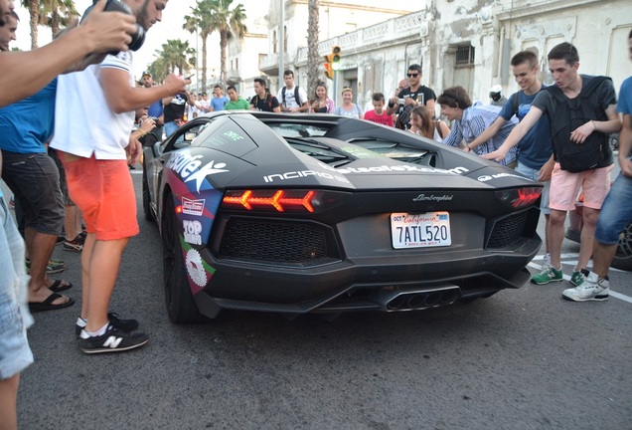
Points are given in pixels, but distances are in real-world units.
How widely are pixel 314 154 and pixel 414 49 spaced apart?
2409 centimetres

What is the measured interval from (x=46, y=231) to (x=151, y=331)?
1.10 m

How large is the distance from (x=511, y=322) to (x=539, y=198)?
31.6 inches

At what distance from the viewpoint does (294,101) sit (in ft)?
34.1

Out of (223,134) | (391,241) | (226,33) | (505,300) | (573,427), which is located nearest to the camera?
(573,427)

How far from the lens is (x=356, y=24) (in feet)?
148

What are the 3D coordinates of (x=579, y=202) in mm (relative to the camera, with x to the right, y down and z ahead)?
(2416, -114, 4707)

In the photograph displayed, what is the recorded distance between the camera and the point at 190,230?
2.62m

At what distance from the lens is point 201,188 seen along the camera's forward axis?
2559 mm

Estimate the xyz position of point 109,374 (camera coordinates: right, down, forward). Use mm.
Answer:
(-995, 770, 2480)

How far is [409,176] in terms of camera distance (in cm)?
261

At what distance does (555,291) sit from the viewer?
12.9 feet

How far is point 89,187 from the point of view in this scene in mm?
2662

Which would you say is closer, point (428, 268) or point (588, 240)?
point (428, 268)

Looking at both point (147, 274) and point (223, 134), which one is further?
point (147, 274)

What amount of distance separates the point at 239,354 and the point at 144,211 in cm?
414

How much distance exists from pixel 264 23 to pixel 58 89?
2562 inches

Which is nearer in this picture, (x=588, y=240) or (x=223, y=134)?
(x=223, y=134)

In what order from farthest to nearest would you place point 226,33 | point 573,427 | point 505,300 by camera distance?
point 226,33
point 505,300
point 573,427

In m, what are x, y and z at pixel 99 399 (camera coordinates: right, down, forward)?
(-0.95, 0.81, 2.25)

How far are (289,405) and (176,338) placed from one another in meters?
0.95

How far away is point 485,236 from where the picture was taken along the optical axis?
279 cm

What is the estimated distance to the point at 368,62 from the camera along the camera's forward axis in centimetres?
2925
